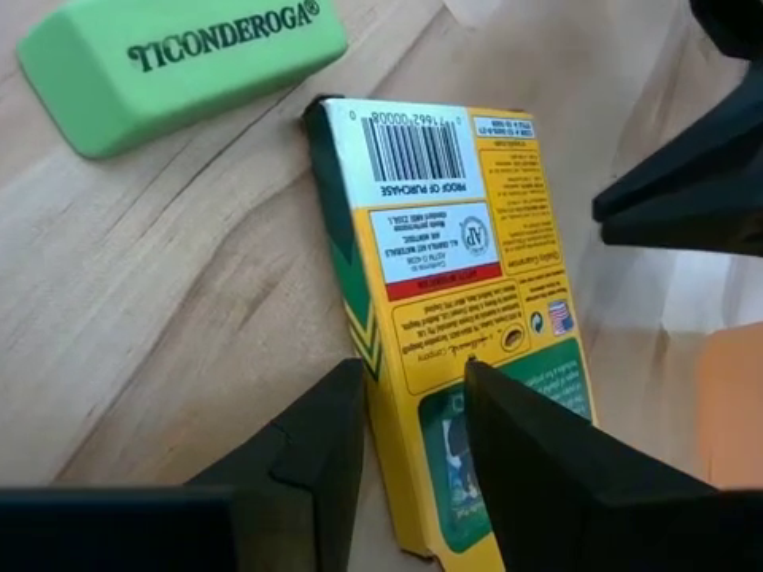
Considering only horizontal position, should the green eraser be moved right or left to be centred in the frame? right
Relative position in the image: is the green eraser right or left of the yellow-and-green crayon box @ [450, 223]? left
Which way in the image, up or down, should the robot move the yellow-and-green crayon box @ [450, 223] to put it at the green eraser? up
